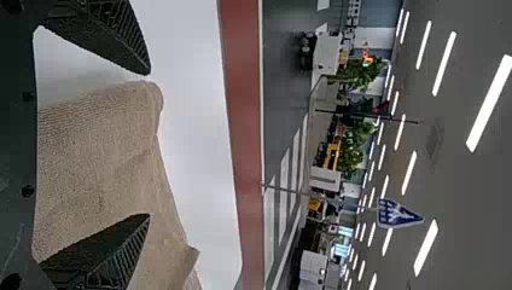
- What's your best estimate of how long the blue sign is? (Unit: cm) Just the number.
= 49
- how far away is the blue sign from the camera in this shot
(Unit: cm) Just the number.
= 295
